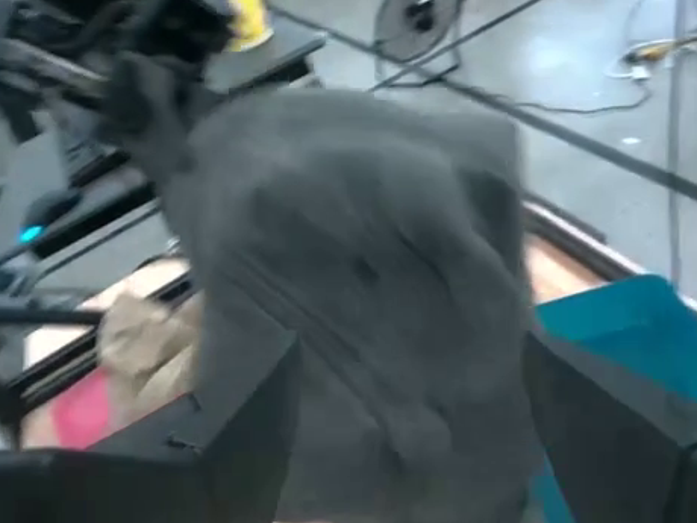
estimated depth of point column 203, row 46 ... 0.338 m
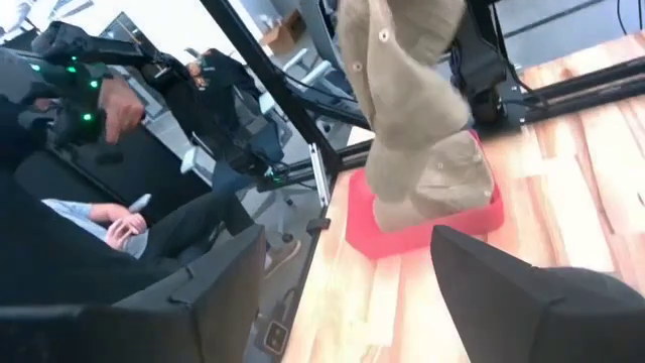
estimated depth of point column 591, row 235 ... 0.430 m
